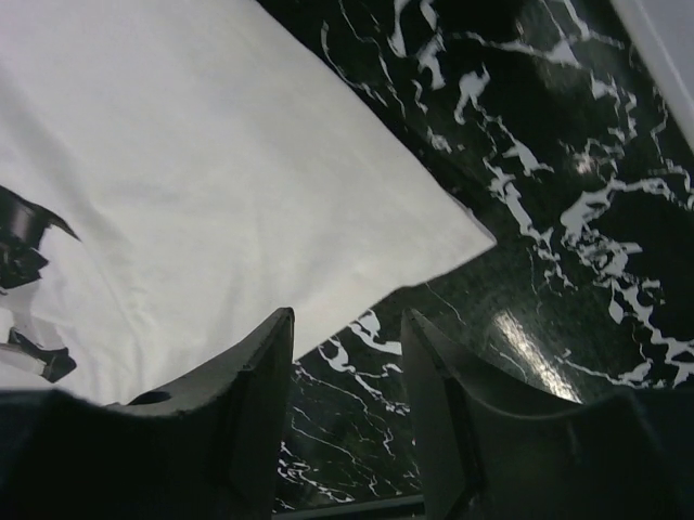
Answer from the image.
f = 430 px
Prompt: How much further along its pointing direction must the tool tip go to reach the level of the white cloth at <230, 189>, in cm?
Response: Roughly 9.6 centimetres.

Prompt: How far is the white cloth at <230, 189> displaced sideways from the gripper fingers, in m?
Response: That's 0.063 metres left.

